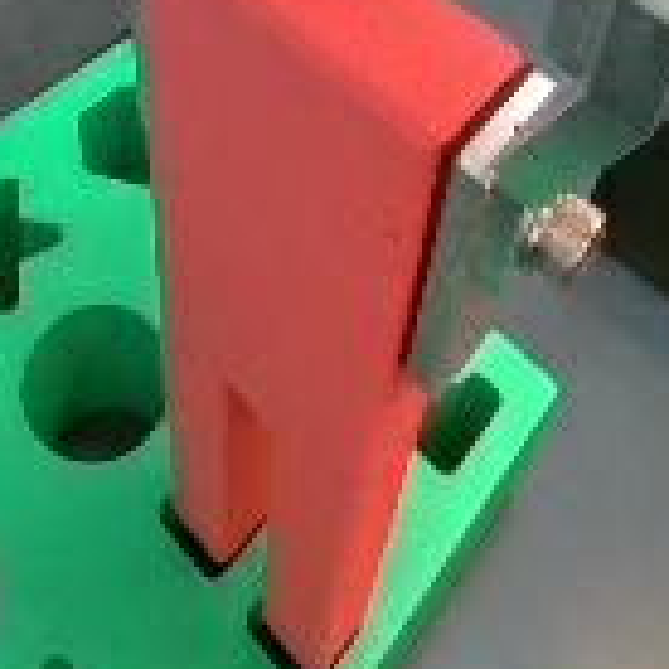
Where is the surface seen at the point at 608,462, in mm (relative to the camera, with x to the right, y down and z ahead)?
(116, 41, 336)

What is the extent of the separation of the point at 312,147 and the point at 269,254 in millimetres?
24

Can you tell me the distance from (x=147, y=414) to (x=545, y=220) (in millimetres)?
226

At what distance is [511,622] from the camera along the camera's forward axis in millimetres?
292

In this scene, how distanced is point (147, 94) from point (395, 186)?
58 mm

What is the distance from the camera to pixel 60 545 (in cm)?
22.6

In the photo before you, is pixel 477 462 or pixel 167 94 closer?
pixel 167 94

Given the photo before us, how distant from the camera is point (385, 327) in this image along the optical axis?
0.126 m

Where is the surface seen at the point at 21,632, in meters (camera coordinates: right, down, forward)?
(-0.091, 0.065, 0.211)

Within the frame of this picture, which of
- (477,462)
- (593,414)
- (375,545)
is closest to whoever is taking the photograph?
(375,545)

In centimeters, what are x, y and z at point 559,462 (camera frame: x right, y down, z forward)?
(9.5, 4.1, 33.3)

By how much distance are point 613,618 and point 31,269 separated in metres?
0.243

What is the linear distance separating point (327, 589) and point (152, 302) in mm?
129

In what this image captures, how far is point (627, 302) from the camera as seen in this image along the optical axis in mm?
387

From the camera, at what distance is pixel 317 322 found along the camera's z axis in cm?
13.7

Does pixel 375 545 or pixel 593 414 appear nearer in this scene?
pixel 375 545

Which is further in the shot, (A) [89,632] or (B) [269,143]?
(A) [89,632]

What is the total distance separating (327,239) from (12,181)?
0.223 metres

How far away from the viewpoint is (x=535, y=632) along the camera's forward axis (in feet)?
0.957

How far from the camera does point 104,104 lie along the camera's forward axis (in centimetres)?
33.8

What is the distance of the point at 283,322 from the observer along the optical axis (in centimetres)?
14.5

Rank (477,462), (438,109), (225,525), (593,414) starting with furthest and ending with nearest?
(593,414) > (477,462) > (225,525) > (438,109)

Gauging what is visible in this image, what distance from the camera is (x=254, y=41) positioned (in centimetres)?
11.8
